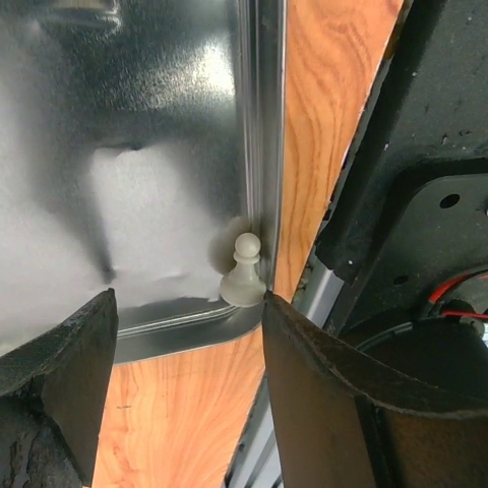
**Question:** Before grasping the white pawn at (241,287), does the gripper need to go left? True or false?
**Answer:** False

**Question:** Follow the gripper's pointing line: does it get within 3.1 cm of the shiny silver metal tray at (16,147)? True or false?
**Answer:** False

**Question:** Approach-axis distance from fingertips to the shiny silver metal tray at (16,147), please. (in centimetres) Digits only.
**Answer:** 0.6

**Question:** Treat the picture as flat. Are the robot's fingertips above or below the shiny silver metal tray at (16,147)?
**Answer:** Below

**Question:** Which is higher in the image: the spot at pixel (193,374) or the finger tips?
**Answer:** The finger tips

